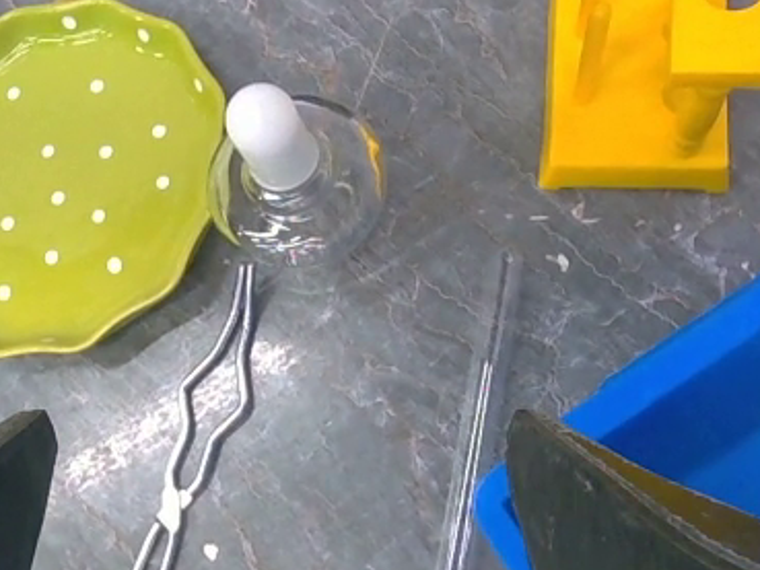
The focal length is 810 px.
Input: In the photo, is the yellow-green plate at (48, 171) right or left of the white-capped flask?
Output: left
Input: Seen in this image, does the gripper lie right or left of the thin loose tube?
Output: left
Input: Assess: does a 0.081 m forward motion of the gripper take the fingertips past the white-capped flask? (yes/no)
Output: no
Input: With respect to the image's vertical axis, is the thin loose tube displaced down or up from the yellow-green plate at (48, 171)?
Output: down
Input: If the thin loose tube were slid to the white-capped flask, which way would it move in the image, down or up?
Output: up
